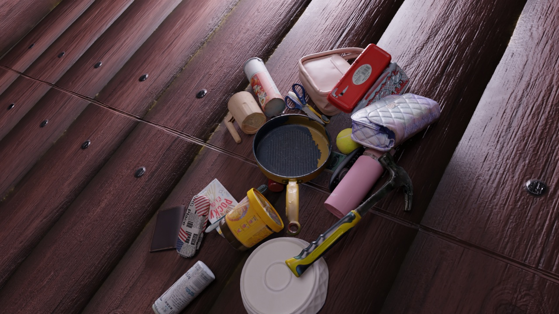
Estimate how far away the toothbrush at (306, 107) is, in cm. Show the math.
Opposite edges: (288, 92), (328, 123)
Actual size parallel to the image plane ≈ 14.5 cm
Apparent size = √((328 − 288)² + (123 − 92)²) = 51 px
Focal length ≈ 400 px
Depth = focal length × actual size / apparent size = 400 × 14.5 / 51 = 113.7 cm
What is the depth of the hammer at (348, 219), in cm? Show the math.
Opposite edges: (399, 166), (298, 276)
Actual size parallel to the image plane ≈ 31.6 cm
Apparent size = √((399 − 298)² + (276 − 166)²) = 149 px
Depth = focal length × actual size / apparent size = 400 × 31.6 / 149 = 84.8 cm
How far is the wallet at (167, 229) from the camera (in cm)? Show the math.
Opposite edges: (184, 206), (150, 251)
Actual size parallel to the image plane ≈ 15.4 cm
Apparent size = √((184 − 150)² + (251 − 206)²) = 56 px
Depth = focal length × actual size / apparent size = 400 × 15.4 / 56 = 110.0 cm
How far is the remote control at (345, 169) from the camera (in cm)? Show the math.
Opposite edges: (362, 146), (328, 189)
Actual size parallel to the image plane ≈ 13.1 cm
Apparent size = √((362 − 328)² + (189 − 146)²) = 55 px
Depth = focal length × actual size / apparent size = 400 × 13.1 / 55 = 95.3 cm
